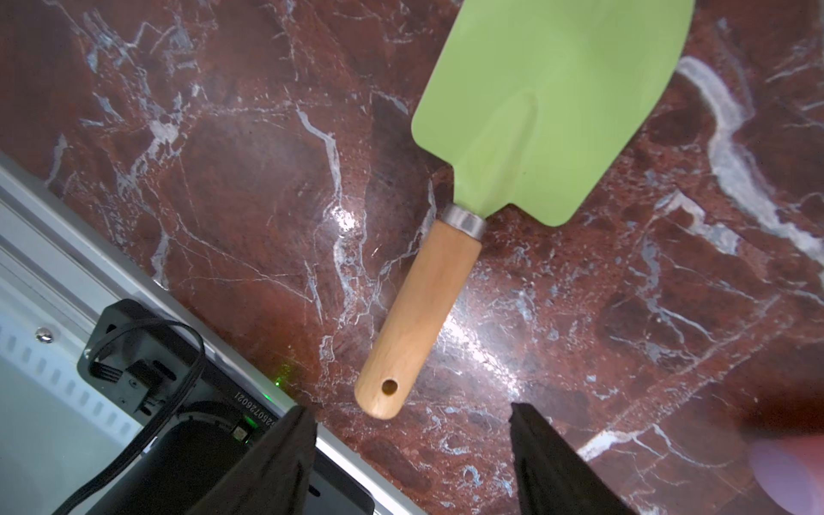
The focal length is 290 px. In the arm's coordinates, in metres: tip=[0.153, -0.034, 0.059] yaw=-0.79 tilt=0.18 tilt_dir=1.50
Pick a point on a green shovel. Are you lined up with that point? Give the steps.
Green shovel: pixel (534, 111)
Spot straight below the gripper: (417, 370)
Error right in the image ≈ 0.041 m
Error up in the image ≈ 0.091 m
Image right, in the arm's axes = (cos(yaw), sin(yaw)) = (cos(-0.79), sin(-0.79)) = (0.704, -0.710)
Image up, in the arm's axes = (-sin(yaw), cos(yaw)) = (0.710, 0.704)
Move = error right · image right + error up · image up = 0.041 · (0.704, -0.710) + 0.091 · (0.710, 0.704) = (0.093, 0.035) m
New position = tip + move = (0.153, -0.034) + (0.093, 0.035) = (0.246, 0.001) m
Length of the move = √(0.093² + 0.035²) = 0.099 m
Lined up (within 0.02 m)? 0.099 ≥ 0.02, so no
